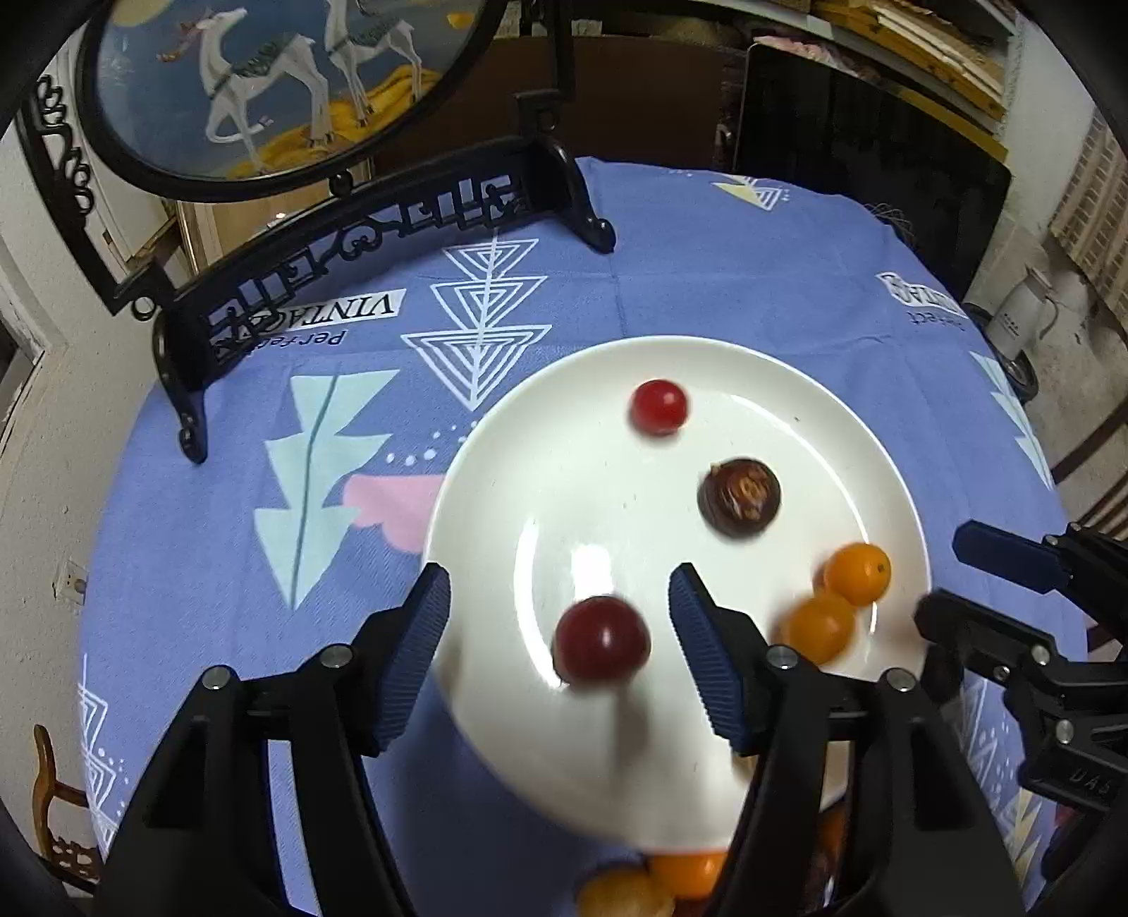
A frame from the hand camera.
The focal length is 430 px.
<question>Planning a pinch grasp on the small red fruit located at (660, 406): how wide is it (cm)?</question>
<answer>3.1 cm</answer>
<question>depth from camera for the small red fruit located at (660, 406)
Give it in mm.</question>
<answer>213 mm</answer>
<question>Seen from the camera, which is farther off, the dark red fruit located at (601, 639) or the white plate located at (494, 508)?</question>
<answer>the white plate</answer>
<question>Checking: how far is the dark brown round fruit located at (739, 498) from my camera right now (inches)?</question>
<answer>7.5 in</answer>
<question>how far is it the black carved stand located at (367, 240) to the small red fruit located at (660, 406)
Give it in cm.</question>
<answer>26.2 cm</answer>
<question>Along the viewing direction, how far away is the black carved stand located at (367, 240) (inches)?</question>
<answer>11.3 in</answer>
